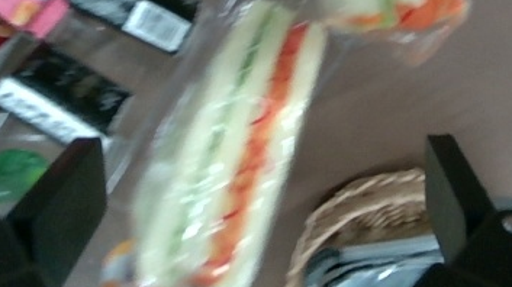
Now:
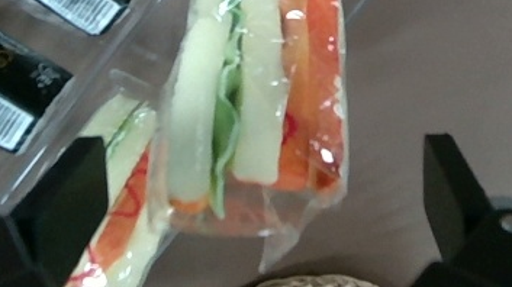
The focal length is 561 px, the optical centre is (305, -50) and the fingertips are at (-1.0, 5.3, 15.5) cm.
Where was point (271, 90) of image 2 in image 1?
out of view
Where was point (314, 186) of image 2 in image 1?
[445, 10]
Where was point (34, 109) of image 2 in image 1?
[187, 19]
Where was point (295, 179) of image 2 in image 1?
[435, 4]
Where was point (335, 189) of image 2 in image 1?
[459, 10]
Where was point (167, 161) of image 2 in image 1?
out of view
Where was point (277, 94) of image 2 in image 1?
out of view
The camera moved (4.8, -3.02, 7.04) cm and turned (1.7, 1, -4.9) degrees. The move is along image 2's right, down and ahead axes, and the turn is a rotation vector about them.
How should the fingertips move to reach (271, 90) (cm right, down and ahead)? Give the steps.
In image 1: out of view, so can't triangulate
Estimated depth ≈ 16.2 cm
Right of the camera = (x − centre x) × depth / focal length = (271 − 305) × 16.2 / 561 = -1.0 cm
Down from the camera = (y − centre y) × depth / focal length = (90 − (-50)) × 16.2 / 561 = 4.0 cm
From the fingertips = (right, down, depth) − fingertips = (-1.0, 4.0, 16.2) − (-1.0, 5.3, 15.5) = (0.0, -1.3, 0.7) cm
Between the fingers? maybe
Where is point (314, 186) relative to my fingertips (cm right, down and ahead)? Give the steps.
In image 1: (445, 10)
Lens distortion: small
Without the rotation = (445, 10) rotated by (-1.7, -1, 4.9) degrees = (429, 38)
Shift in y = 38 − 186 = -148 px
Pixels from centre = 38 − (-50) = 88 px
Depth = (focal length × move down − pixels from centre × move ahead) / shift = (561 × (-3.02) − 88 × 7.04) / (-148) = (-1694.22 − 619.52) / (-148) = -2313.74 / (-148) = 15.6 cm
Right of the camera = (x − centre x) × depth / focal length = (314 − 305) × 15.6 / 561 = 0.3 cm
Down from the camera = (y − centre y) × depth / focal length = (186 − (-50)) × 15.6 / 561 = 6.6 cm
From the fingertips = (right, down, depth) − fingertips = (0.3, 6.6, 15.6) − (-1.0, 5.3, 15.5) = (1.3, 1.3, 0.1) cm
Between the fingers? maybe
